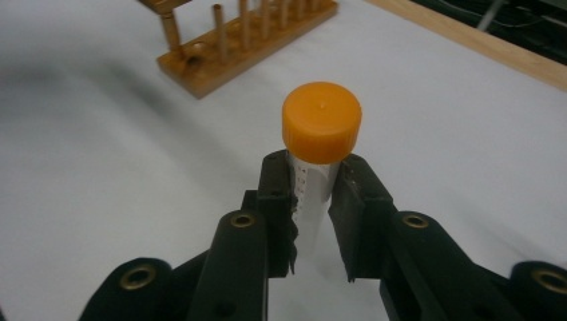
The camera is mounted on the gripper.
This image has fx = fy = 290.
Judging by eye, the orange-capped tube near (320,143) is six centimetres from the camera.
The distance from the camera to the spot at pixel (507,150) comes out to twenty-seven centimetres.
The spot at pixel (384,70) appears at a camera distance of thirty-three centimetres.
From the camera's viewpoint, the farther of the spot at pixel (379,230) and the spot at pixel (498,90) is the spot at pixel (498,90).
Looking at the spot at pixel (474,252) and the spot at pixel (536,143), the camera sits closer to the spot at pixel (474,252).
